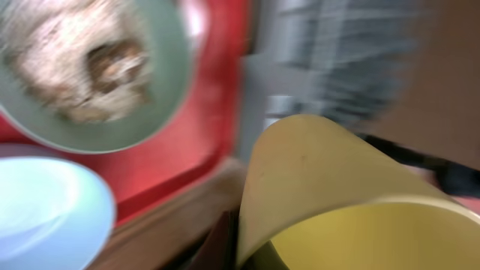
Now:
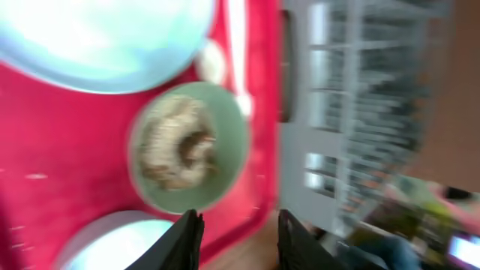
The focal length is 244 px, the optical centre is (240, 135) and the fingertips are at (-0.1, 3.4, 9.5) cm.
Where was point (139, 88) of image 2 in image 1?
out of view
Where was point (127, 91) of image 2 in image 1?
out of view
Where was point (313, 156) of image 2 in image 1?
[279, 98]
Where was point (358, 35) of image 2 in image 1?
out of view
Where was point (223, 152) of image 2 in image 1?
[160, 77]
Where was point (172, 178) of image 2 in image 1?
[79, 104]
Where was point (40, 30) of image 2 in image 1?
out of view
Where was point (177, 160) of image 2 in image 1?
[86, 79]
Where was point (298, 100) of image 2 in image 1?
[267, 26]
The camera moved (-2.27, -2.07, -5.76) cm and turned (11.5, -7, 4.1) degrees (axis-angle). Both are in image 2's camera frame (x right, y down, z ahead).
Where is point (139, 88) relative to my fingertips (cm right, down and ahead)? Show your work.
Same point in image 1: out of view, so can't triangulate
Estimated depth ≈ 19.6 cm
Right of the camera = (x − centre x) × depth ÷ focal length = (139 − 240) × 19.6 ÷ 244 = -8.1 cm
Down from the camera = (y − centre y) × depth ÷ focal length = (88 − 135) × 19.6 ÷ 244 = -3.8 cm
From the fingertips = (right, down, depth) − fingertips = (-8.1, -3.8, 19.6) − (-0.1, 3.4, 9.5) = (-8.0, -7.2, 10.1) cm
Between the fingers? no
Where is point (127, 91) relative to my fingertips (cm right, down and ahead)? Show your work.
Same point in image 1: out of view, so can't triangulate
Estimated depth ≈ 19.0 cm
Right of the camera = (x − centre x) × depth ÷ focal length = (127 − 240) × 19.0 ÷ 244 = -8.8 cm
Down from the camera = (y − centre y) × depth ÷ focal length = (91 − 135) × 19.0 ÷ 244 = -3.4 cm
From the fingertips = (right, down, depth) − fingertips = (-8.8, -3.4, 19.0) − (-0.1, 3.4, 9.5) = (-8.7, -6.8, 9.5) cm
Between the fingers? no
